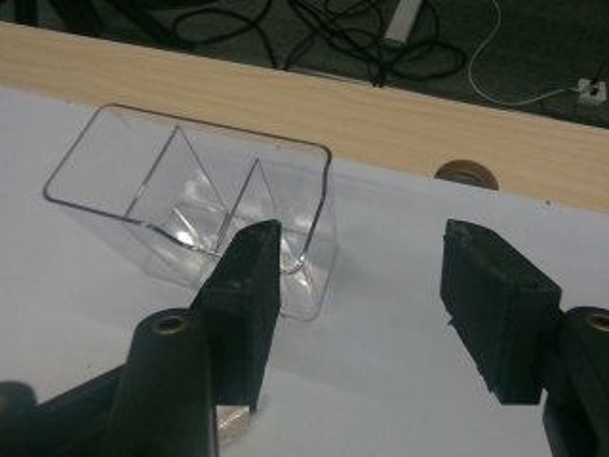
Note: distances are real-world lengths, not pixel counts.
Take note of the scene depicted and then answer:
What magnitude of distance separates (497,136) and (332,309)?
0.202m

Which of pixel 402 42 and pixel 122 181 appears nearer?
pixel 122 181

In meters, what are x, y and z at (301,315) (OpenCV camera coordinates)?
(-0.001, 0.053, 0.256)

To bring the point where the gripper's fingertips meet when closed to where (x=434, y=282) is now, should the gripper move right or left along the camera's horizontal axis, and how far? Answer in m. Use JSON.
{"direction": "right", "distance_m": 0.069}

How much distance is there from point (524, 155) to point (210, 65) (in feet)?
0.979

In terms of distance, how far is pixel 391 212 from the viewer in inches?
11.33

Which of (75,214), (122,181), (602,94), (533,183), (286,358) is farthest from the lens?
(602,94)

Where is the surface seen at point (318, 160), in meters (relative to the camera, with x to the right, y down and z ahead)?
(0.007, -0.033, 0.205)

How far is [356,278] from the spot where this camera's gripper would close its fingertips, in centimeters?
16.2

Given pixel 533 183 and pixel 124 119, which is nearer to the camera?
pixel 124 119

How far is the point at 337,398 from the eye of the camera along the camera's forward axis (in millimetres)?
239

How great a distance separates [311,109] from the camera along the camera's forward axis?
0.367 metres

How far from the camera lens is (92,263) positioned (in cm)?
29.9

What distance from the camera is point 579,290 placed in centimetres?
24.8

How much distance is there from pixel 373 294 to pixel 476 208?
95mm

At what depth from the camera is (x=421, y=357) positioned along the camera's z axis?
0.799ft

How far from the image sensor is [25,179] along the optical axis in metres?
0.341

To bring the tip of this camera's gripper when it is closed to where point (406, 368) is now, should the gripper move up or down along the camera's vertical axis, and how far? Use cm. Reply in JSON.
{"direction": "down", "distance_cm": 7.6}

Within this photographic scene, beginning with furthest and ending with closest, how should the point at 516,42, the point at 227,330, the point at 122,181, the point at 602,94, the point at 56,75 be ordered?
the point at 516,42
the point at 602,94
the point at 56,75
the point at 122,181
the point at 227,330

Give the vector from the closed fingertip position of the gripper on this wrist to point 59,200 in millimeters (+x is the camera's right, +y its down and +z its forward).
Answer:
(-127, -19, 84)

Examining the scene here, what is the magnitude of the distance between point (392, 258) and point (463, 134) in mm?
137

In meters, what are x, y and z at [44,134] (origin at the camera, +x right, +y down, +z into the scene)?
(-0.221, -0.080, 0.362)

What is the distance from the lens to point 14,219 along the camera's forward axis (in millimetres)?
324

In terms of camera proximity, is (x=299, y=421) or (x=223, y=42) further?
(x=223, y=42)

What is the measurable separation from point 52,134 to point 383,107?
0.933ft

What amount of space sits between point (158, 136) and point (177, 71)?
0.210m

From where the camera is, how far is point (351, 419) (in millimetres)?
233
